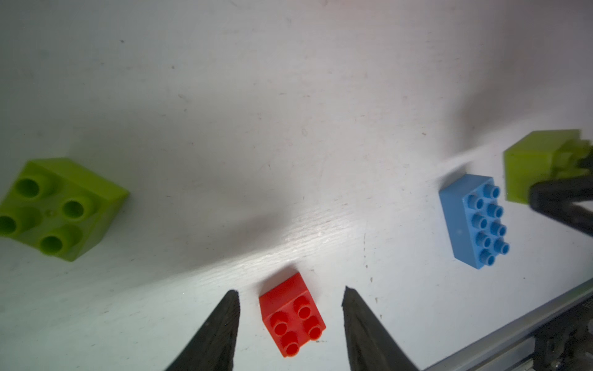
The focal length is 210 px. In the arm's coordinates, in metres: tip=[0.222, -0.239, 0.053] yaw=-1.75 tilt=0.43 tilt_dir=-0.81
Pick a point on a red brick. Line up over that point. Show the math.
Red brick: at (292, 316)
Going straight down, the gripper lands at: (276, 255)
Offset right in the image ≈ 0.006 m
Offset up in the image ≈ -0.029 m
Image right, in the arm's axes = (cos(yaw), sin(yaw)) = (cos(-1.75), sin(-1.75)) = (-0.178, -0.984)
Image up, in the arm's axes = (-sin(yaw), cos(yaw)) = (0.984, -0.178)
Move = offset right × image right + offset up × image up = 0.006 × (-0.178, -0.984) + (-0.029) × (0.984, -0.178) = (-0.030, -0.001) m
New position = tip + move = (0.222, -0.239) + (-0.030, -0.001) = (0.192, -0.240) m
Distance to move = √((-0.030)² + (-0.001)²) = 0.030 m
Lined up already (within 0.02 m)? 0.030 ≥ 0.02, so no
